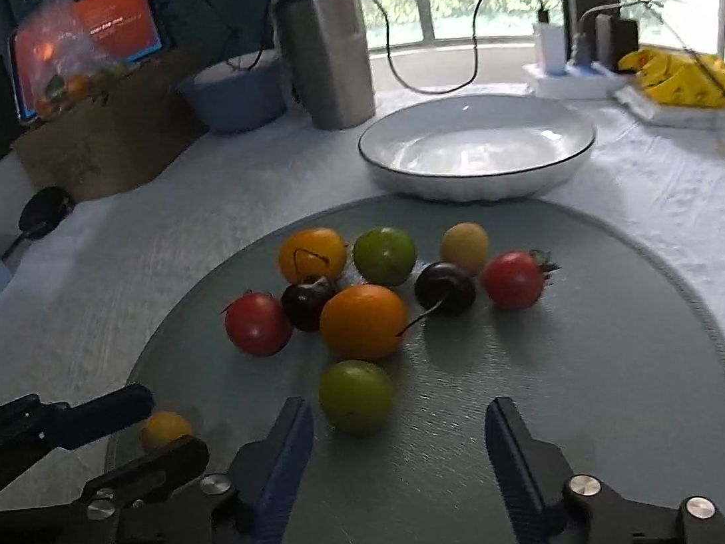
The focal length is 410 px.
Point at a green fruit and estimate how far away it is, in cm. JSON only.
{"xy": [355, 396], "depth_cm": 14.6}
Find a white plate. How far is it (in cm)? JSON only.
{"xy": [477, 183], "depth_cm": 22.3}
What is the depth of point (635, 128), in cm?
31.2
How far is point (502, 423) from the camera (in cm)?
10.2
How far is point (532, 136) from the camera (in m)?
0.308
